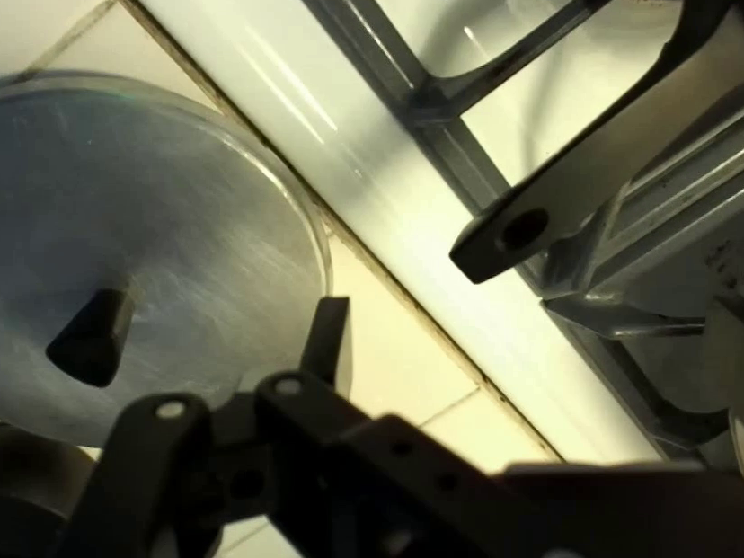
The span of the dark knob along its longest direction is 3.2 cm.
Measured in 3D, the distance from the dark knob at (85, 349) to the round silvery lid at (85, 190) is 5.2 cm.
